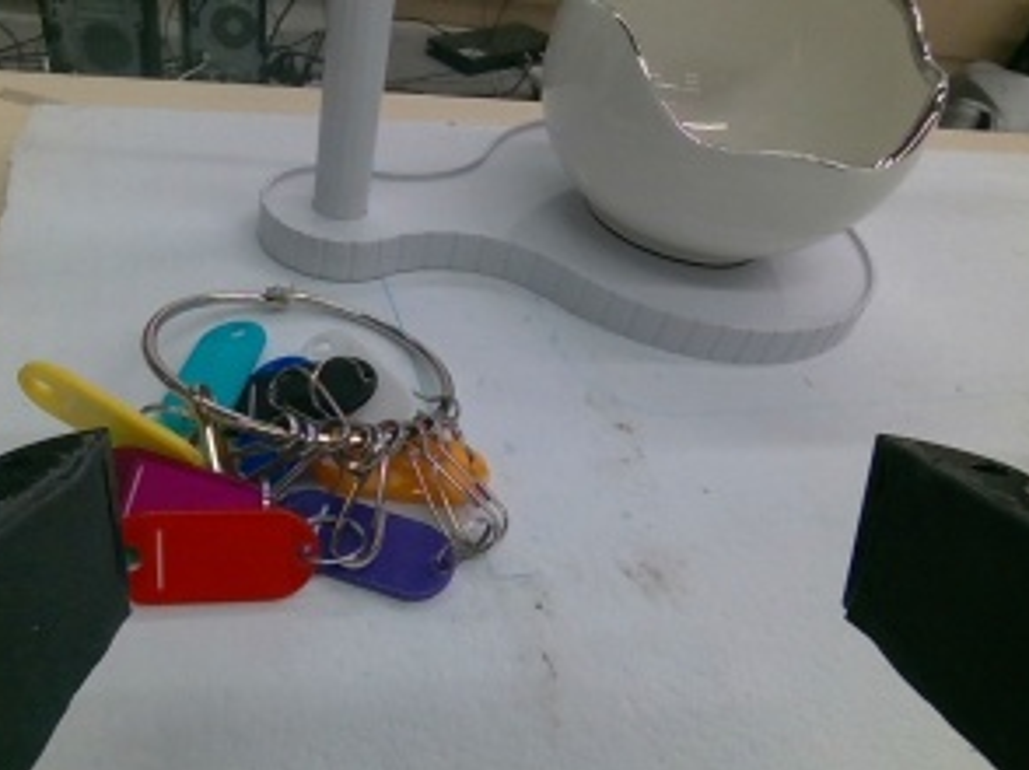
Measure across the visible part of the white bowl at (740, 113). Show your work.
Real span ≈ 12.1 cm
Edges: (551, 133), (925, 133)
Span in the image = 925 - 551 = 374 px
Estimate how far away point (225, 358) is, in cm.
22.4
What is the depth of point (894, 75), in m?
0.27
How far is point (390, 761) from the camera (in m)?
0.16
